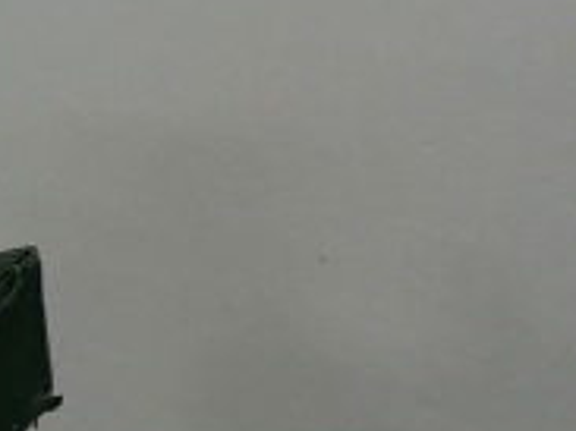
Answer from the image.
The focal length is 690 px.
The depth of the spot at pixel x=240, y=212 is 162 mm.
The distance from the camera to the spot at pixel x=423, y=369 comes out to 142 mm.
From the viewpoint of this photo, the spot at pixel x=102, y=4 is 203 mm away.
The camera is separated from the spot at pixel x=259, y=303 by 148 mm.
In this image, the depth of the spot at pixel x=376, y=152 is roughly 175 mm.
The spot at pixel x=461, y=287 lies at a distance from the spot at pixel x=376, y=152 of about 42 mm.
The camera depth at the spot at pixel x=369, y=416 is 135 mm.
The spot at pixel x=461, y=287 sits 153 mm from the camera.
